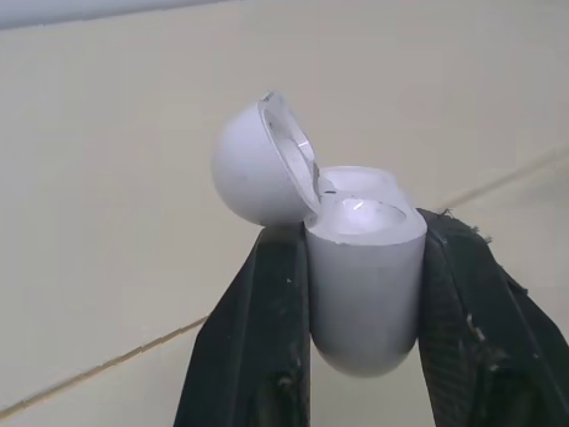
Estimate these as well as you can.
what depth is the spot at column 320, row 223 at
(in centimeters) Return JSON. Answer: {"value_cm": 7.9}
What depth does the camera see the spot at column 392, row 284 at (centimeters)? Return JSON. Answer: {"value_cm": 7.5}
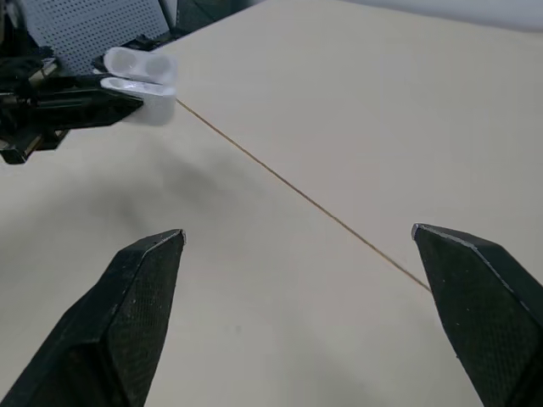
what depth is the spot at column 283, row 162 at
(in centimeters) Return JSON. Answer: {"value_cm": 35.0}
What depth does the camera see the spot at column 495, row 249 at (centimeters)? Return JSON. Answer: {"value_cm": 7.3}
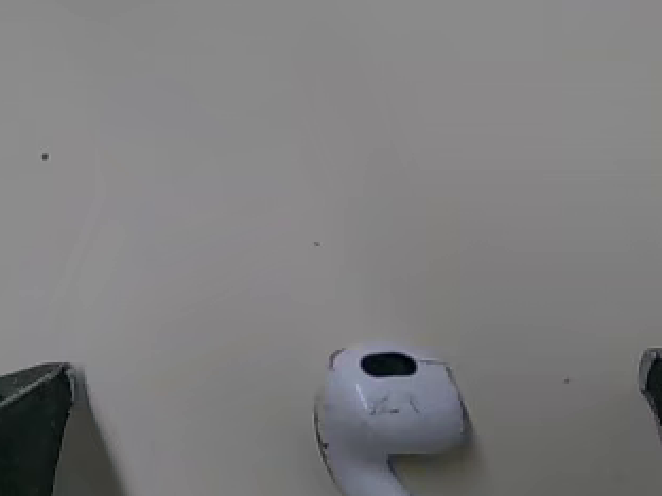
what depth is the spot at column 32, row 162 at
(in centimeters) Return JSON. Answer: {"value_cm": 11.2}
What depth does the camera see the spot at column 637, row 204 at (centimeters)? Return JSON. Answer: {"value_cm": 11.1}
